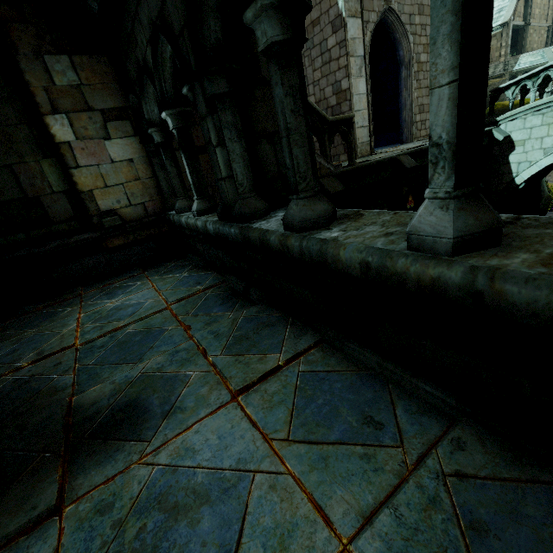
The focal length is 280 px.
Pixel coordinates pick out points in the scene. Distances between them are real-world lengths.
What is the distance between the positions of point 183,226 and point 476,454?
13.2 ft

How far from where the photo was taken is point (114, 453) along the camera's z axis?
1613mm

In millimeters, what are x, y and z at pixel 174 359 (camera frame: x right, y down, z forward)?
(-857, 704, 2334)

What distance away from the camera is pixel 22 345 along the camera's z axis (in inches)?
124

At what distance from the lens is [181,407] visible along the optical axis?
1.83 meters

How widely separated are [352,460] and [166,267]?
4449 millimetres

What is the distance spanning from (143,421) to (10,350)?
8.07ft

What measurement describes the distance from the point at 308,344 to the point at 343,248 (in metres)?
0.92

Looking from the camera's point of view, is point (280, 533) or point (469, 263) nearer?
point (469, 263)

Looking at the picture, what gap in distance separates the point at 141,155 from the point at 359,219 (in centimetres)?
462

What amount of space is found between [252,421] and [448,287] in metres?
1.27

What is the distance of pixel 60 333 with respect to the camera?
3.20 m

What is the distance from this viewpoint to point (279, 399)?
5.65ft

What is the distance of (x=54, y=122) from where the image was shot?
4.22 metres

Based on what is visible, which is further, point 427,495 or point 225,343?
point 225,343

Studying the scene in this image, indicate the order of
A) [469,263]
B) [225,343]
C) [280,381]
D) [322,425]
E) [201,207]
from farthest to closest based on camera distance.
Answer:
[201,207], [225,343], [280,381], [322,425], [469,263]

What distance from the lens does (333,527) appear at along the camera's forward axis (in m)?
1.09

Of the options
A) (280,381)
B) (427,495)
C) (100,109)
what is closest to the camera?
(427,495)

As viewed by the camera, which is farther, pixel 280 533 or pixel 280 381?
pixel 280 381

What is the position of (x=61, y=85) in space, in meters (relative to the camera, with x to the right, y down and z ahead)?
(-3.25, -2.88, 4.18)

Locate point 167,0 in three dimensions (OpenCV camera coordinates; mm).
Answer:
(-904, -2284, 2287)

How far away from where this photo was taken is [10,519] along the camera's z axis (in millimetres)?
1344

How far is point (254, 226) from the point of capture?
238cm
